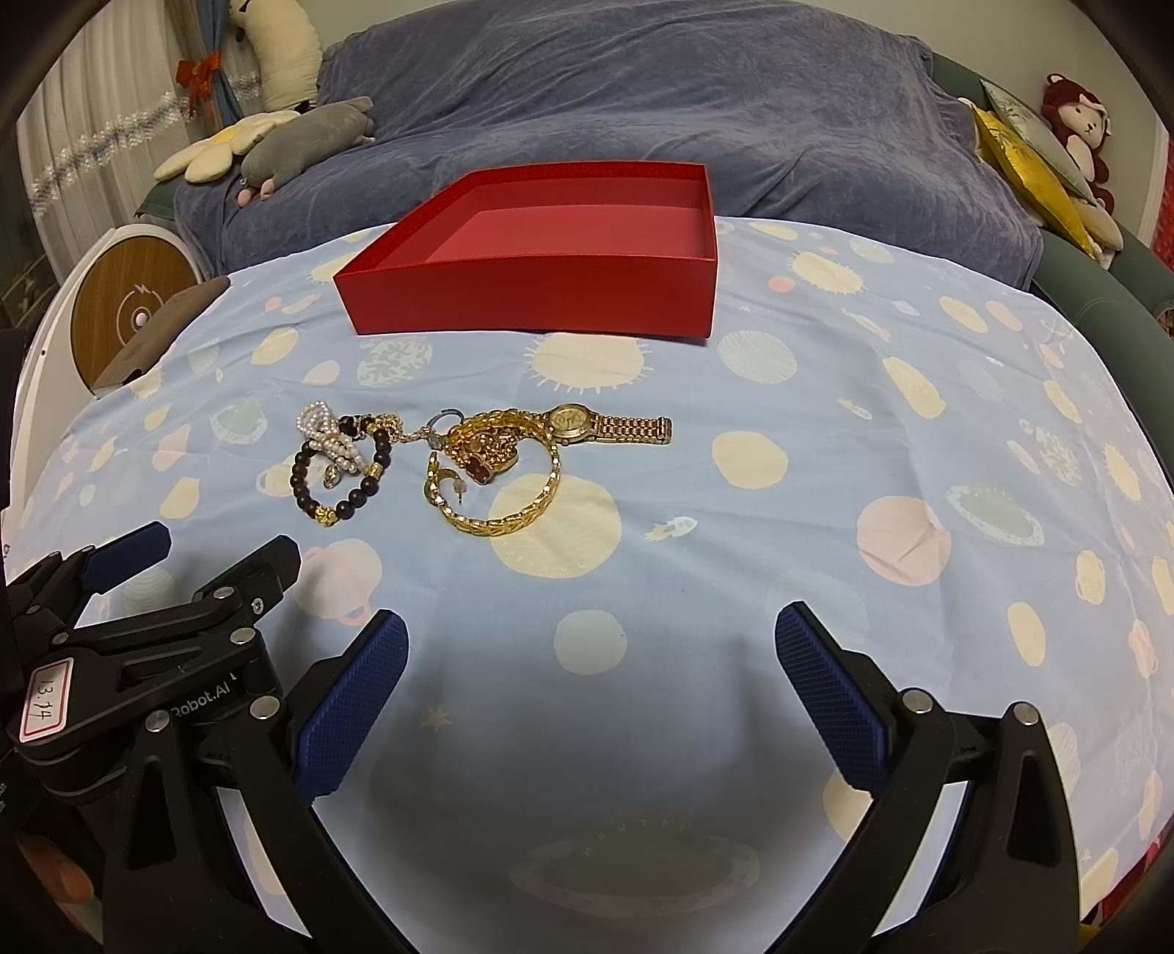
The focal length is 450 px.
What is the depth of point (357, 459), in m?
0.197
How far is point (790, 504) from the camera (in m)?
0.175
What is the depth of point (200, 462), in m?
0.212
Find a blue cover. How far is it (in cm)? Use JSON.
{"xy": [756, 111], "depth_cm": 77.7}
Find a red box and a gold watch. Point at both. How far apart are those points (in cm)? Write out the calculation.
Red box: at (491, 266), depth ≈ 22.7 cm
Gold watch: at (572, 422), depth ≈ 20.7 cm
Difference across the image ≈ 10.2 cm
Depth difference = 22.7 − 20.7 = 2.0 cm
Straight-line distance = √(difference across the image² + depth difference²) = √(10.2² + 2.0²) = 10.4 cm
